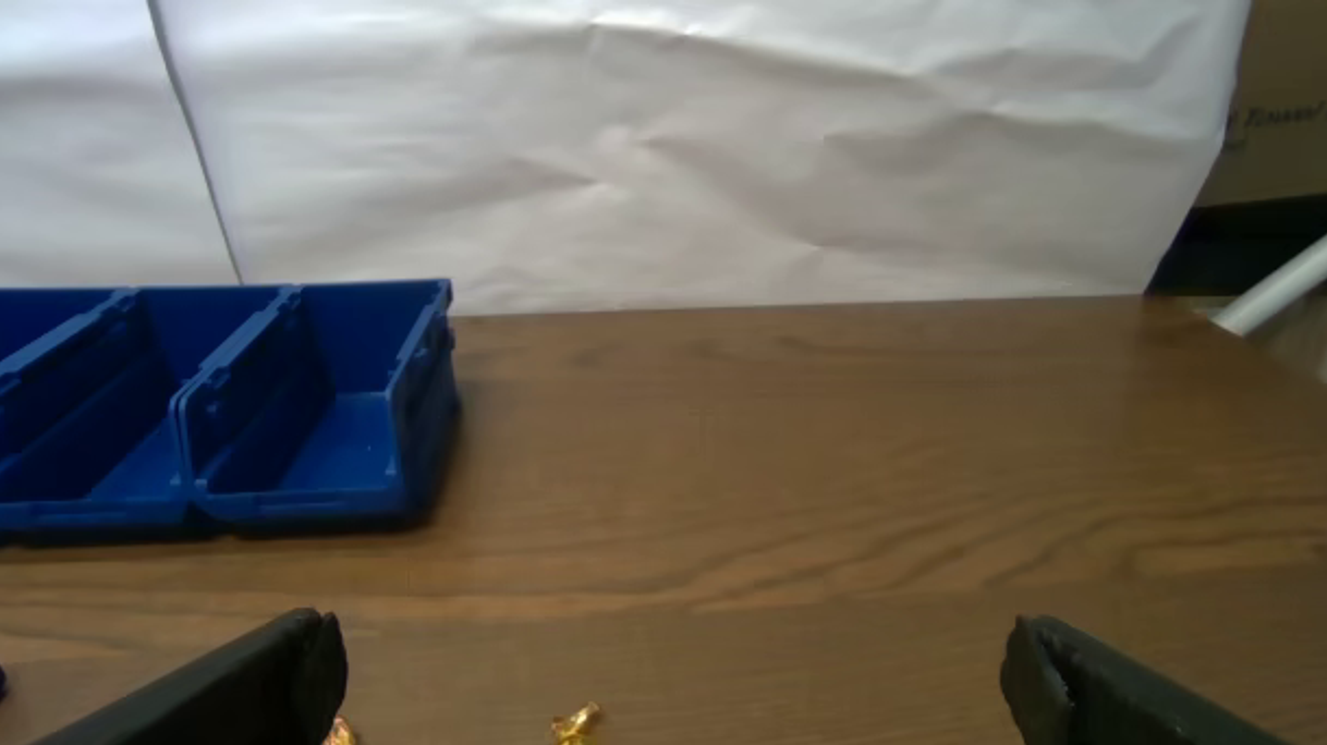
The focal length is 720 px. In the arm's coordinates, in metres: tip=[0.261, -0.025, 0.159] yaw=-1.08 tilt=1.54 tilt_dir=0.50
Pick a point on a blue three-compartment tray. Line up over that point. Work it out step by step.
Blue three-compartment tray: at (208, 410)
Spot straight below the gripper: below the picture
Gap right in the picture ≈ -0.231 m
Gap up in the picture ≈ 0.214 m
Picture right, in the arm's axes = (cos(yaw), sin(yaw)) = (cos(-1.08), sin(-1.08)) = (0.471, -0.882)
Picture up, in the arm's axes = (-sin(yaw), cos(yaw)) = (0.882, 0.471)
Move = gap right × picture right + gap up × picture up = -0.231 × (0.471, -0.882) + 0.214 × (0.882, 0.471) = (0.080, 0.305) m
New position = tip + move = (0.261, -0.025) + (0.080, 0.305) = (0.341, 0.280) m
Distance to move = √(0.080² + 0.305²) = 0.315 m
Lined up before the move (within 0.02 m)? 0.315 ≥ 0.02, so no
